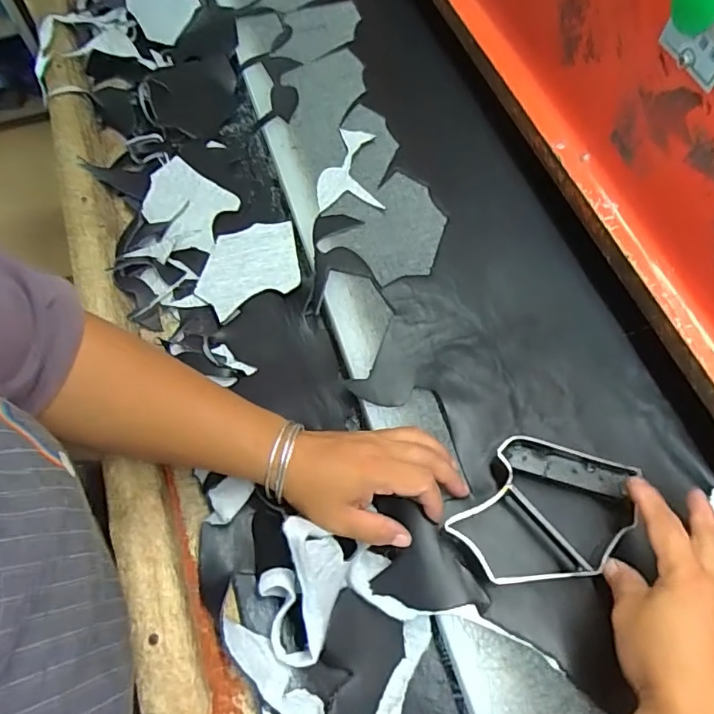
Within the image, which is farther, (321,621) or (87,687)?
(321,621)

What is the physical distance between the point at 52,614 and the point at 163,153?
19.91 inches

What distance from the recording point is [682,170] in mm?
403

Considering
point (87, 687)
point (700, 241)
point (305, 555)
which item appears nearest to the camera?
point (87, 687)

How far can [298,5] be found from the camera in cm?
70.1

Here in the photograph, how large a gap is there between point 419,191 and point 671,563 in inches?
16.40

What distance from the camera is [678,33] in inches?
14.34

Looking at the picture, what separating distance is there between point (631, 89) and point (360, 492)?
0.380 m

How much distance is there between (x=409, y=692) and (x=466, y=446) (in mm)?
194

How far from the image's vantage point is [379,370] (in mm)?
489

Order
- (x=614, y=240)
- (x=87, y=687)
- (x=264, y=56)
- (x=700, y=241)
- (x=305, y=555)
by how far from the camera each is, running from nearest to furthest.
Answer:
1. (x=87, y=687)
2. (x=305, y=555)
3. (x=700, y=241)
4. (x=614, y=240)
5. (x=264, y=56)

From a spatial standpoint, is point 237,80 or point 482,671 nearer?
point 482,671

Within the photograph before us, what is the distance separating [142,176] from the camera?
0.591m

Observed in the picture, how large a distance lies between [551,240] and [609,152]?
124mm

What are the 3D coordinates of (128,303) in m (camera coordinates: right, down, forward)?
(-0.225, -0.053, 0.529)

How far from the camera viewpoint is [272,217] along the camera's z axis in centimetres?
59.8

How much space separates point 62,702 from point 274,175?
0.543 meters

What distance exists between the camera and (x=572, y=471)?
42.9cm

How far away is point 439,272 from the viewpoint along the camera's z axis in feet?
1.769

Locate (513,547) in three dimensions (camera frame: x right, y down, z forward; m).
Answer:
(0.126, 0.154, 0.433)

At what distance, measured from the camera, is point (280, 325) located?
539mm

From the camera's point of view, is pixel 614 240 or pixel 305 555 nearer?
pixel 305 555

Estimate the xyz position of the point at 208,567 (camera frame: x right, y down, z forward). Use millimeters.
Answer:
(-116, 164, 420)
